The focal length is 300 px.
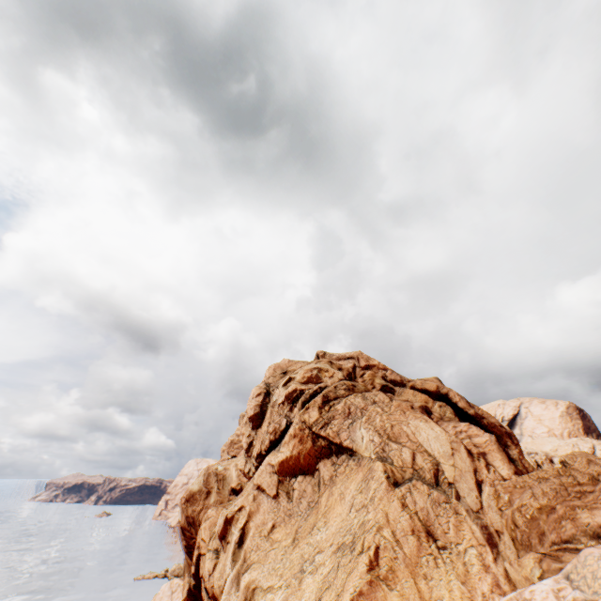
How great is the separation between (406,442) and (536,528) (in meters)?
8.82

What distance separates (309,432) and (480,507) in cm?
1309

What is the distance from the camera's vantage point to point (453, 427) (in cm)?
2853

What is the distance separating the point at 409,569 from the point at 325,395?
44.1ft

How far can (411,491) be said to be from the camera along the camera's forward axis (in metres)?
20.4

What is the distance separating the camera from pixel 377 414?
2645 centimetres

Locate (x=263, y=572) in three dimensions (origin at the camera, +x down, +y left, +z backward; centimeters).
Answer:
(1668, 228, -1844)

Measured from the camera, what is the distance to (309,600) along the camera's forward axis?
16312 millimetres

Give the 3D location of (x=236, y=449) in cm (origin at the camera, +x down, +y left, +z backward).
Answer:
(3873, 1674, -7819)

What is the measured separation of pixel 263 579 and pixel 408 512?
9.80 metres

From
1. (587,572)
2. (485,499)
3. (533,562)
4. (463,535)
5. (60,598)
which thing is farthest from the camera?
(60,598)

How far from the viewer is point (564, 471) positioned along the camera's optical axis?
2256cm

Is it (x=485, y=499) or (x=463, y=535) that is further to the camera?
(x=485, y=499)

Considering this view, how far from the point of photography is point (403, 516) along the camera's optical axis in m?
19.0

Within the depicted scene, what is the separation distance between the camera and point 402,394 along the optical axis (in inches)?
1303

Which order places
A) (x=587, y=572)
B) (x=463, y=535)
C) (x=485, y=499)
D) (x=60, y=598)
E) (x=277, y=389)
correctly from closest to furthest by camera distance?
1. (x=587, y=572)
2. (x=463, y=535)
3. (x=485, y=499)
4. (x=277, y=389)
5. (x=60, y=598)

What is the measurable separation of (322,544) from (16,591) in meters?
94.6

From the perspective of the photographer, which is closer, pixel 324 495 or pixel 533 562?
pixel 533 562

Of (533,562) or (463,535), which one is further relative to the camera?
(463,535)

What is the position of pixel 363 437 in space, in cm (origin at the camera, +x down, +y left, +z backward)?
(1124, -521, -2472)

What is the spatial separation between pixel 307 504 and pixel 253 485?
446 centimetres

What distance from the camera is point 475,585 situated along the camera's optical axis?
54.1 ft

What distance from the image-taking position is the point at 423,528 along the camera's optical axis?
1873 cm
